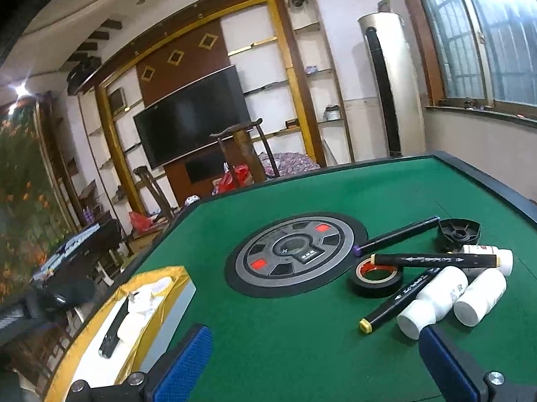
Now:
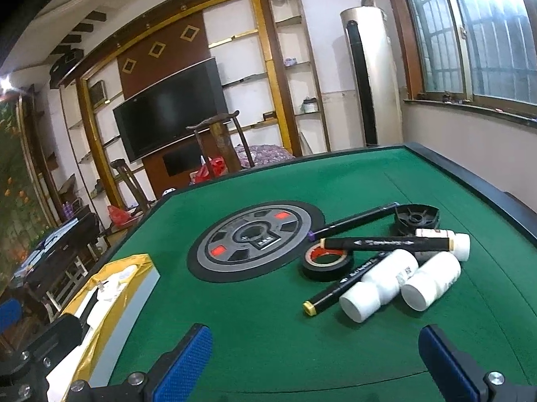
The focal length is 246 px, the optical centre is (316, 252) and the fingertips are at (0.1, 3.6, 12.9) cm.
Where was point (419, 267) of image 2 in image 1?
[469, 283]
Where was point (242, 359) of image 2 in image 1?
[298, 377]
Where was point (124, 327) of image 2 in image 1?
[161, 344]
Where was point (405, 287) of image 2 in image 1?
[458, 304]
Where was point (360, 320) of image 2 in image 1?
[417, 337]
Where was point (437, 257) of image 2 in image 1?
[485, 273]
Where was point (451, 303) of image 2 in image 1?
[496, 319]
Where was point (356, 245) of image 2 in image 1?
[407, 261]
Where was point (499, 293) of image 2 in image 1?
out of view
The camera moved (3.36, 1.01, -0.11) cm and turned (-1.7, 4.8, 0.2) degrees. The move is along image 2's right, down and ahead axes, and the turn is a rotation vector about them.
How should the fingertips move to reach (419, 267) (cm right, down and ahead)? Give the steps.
Match in image 1: (469, 283)
Lens distortion: too large to triangulate
Depth ≈ 24.3 cm
Right of the camera ≈ 11.0 cm
Down from the camera ≈ 1.5 cm
Offset = (right, down, depth) - fingertips = (11.0, 1.5, 24.3) - (0.1, 3.6, 12.9) = (10.9, -2.1, 11.4) cm
Between the fingers? no
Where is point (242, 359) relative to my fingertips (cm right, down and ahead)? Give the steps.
Match in image 1: (298, 377)
Lens distortion: too large to triangulate
Depth ≈ 19.7 cm
Right of the camera ≈ -6.5 cm
Down from the camera ≈ 9.5 cm
Offset = (right, down, depth) - fingertips = (-6.5, 9.5, 19.7) - (0.1, 3.6, 12.9) = (-6.6, 5.9, 6.8) cm
Between the fingers? no
